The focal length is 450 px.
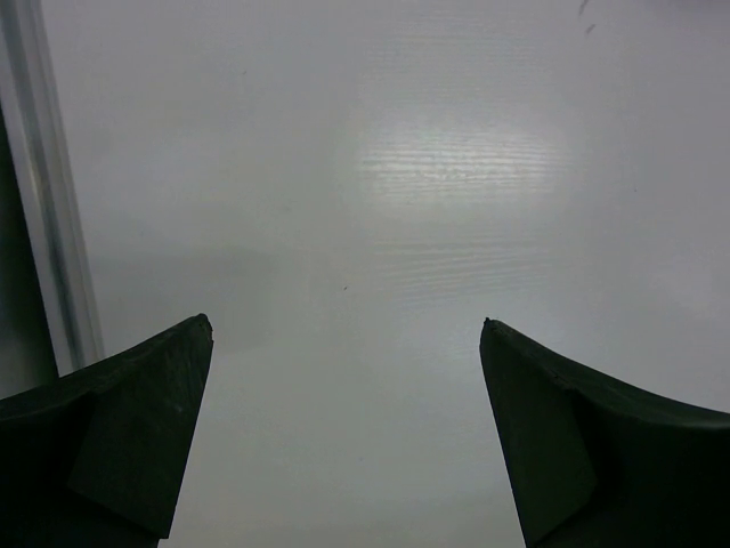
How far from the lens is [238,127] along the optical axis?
28.2 cm

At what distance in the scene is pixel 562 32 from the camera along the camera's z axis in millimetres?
316

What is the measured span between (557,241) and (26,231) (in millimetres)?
372

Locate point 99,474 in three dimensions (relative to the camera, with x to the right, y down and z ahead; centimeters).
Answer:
(-5.1, 3.8, 8.4)

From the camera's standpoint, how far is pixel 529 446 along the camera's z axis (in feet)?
0.348

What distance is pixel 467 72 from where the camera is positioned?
1.007ft

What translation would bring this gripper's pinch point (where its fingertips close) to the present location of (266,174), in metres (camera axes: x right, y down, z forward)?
(-0.061, -0.084, 0.142)

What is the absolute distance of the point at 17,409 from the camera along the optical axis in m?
0.073

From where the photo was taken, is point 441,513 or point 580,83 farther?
point 441,513

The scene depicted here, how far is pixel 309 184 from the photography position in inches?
11.78

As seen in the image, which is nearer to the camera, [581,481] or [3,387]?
[581,481]

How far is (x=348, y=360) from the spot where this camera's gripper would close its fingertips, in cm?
18.9

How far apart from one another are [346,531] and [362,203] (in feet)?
0.864

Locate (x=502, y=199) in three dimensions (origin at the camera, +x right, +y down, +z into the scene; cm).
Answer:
(9.9, -5.6, 33.4)

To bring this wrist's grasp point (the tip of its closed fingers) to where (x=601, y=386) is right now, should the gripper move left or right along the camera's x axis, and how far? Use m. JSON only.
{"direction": "right", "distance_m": 0.053}

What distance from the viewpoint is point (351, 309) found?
0.325 metres

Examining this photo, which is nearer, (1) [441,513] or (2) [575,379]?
(2) [575,379]

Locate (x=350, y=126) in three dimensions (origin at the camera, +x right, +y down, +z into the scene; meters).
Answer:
(-0.012, -0.099, 0.297)

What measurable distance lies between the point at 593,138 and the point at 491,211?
0.326ft

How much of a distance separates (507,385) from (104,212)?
0.263 metres

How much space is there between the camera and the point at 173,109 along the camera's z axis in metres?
0.272

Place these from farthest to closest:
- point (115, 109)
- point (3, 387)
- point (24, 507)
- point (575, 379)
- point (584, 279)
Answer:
point (584, 279) → point (3, 387) → point (115, 109) → point (575, 379) → point (24, 507)

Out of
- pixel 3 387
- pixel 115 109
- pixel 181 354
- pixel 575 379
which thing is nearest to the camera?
pixel 575 379

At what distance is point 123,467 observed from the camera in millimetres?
92

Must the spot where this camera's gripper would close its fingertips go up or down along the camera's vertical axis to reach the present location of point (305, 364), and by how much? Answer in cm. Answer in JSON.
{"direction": "down", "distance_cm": 4.7}

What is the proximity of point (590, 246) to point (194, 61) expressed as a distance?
31.7 cm

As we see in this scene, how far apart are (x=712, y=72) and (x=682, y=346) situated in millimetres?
233
